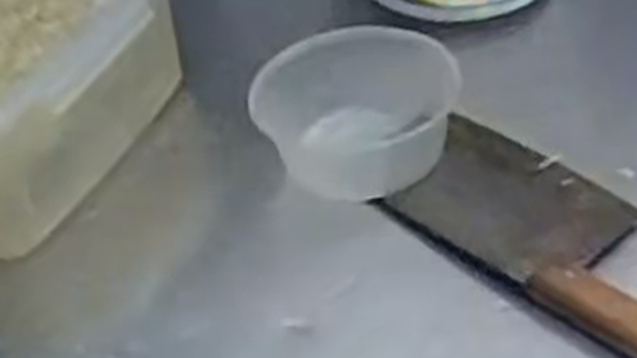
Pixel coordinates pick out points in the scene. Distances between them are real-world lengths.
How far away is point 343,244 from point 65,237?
20.0 cm

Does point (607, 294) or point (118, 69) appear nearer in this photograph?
point (607, 294)

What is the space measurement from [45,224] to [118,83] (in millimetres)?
118

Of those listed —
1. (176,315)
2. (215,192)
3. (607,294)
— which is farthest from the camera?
(215,192)

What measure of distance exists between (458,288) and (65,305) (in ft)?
0.85

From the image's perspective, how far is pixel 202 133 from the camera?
943mm

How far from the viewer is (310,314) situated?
0.79 metres

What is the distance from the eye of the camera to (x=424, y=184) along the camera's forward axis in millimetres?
846

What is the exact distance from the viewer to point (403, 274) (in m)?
0.80

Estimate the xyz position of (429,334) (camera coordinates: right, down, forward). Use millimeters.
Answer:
(70, 97, 757)

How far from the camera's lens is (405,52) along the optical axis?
0.93m

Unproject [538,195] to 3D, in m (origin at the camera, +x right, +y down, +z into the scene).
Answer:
(0.151, 0.011, 0.825)

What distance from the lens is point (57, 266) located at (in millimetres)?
844

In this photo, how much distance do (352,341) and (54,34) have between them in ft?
1.06

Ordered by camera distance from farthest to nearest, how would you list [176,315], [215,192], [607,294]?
[215,192] → [176,315] → [607,294]

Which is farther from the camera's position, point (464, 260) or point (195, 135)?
point (195, 135)

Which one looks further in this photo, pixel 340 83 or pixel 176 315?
pixel 340 83

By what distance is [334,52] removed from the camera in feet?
2.98

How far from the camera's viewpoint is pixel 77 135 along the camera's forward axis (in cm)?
88.3

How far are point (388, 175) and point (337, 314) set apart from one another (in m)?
0.11

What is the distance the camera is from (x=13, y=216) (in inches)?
34.11

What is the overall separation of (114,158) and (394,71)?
0.22m

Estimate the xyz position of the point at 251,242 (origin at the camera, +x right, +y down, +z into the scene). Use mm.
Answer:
(-46, 44, 853)
